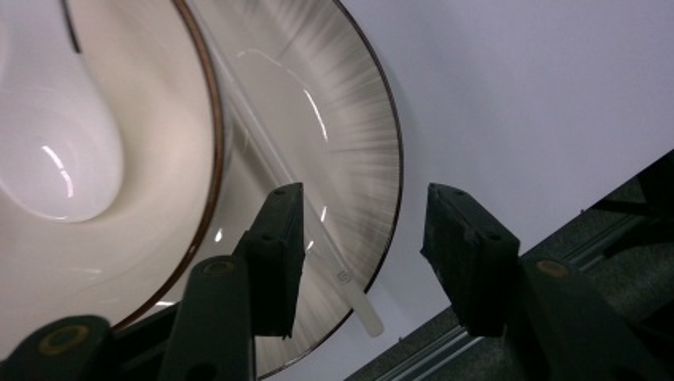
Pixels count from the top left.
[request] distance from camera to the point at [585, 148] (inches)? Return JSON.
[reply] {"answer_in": 7}
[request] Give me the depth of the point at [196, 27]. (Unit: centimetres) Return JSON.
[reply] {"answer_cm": 8}
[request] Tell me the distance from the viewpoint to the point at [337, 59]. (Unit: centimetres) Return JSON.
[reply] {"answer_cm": 13}
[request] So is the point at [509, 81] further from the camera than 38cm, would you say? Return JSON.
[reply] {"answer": false}
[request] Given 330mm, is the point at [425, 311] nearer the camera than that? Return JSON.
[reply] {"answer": true}
